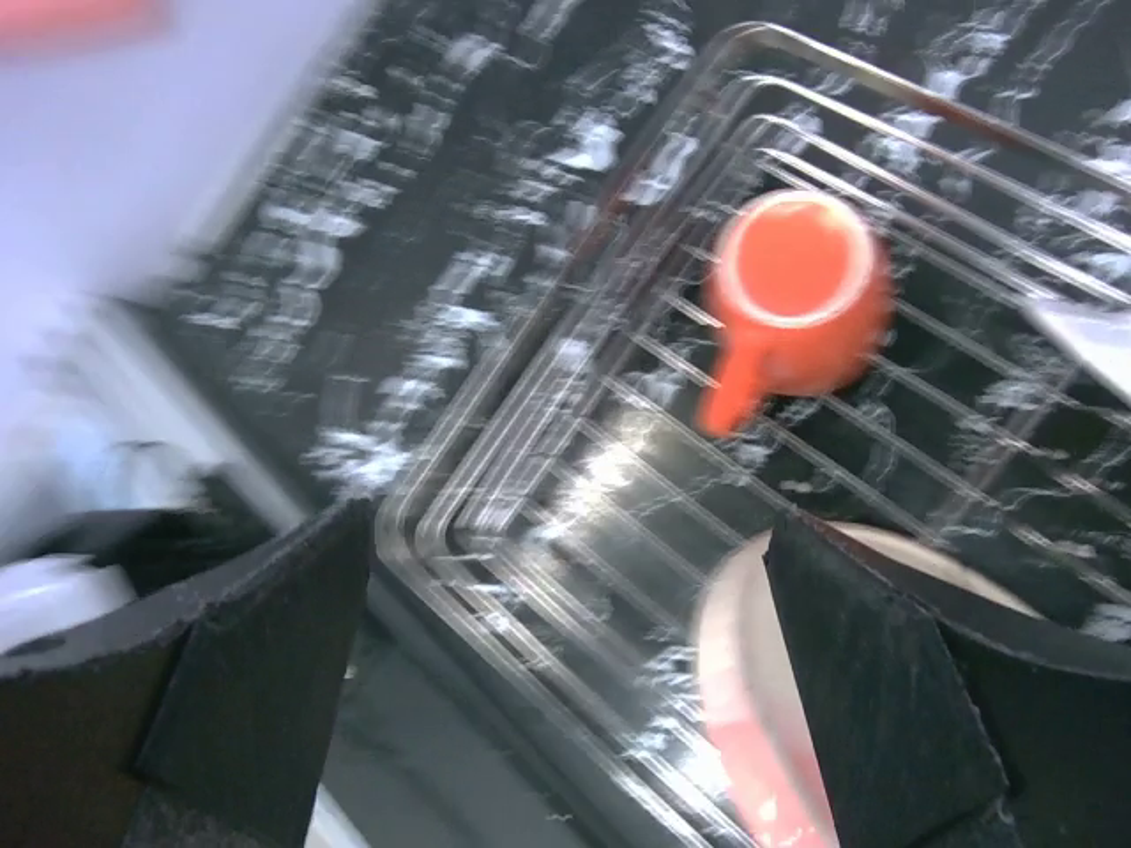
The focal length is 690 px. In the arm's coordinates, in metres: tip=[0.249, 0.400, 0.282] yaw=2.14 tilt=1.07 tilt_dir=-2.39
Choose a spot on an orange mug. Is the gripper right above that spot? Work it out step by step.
Orange mug: pixel (796, 292)
Spot straight below the gripper: (719, 536)
Gap right in the image ≈ 0.051 m
Gap up in the image ≈ 0.095 m
Image right, in the arm's axes = (cos(yaw), sin(yaw)) = (cos(2.14), sin(2.14)) = (-0.539, 0.842)
Image up, in the arm's axes = (-sin(yaw), cos(yaw)) = (-0.842, -0.539)
Move = gap right × image right + gap up × image up = 0.051 × (-0.539, 0.842) + 0.095 × (-0.842, -0.539) = (-0.107, -0.008) m
Target = tip + move = (0.249, 0.400) + (-0.107, -0.008) = (0.142, 0.392) m
Distance to move = √((-0.107)² + (-0.008)²) = 0.107 m
Lined up (within 0.02 m)? 0.107 ≥ 0.02, so no
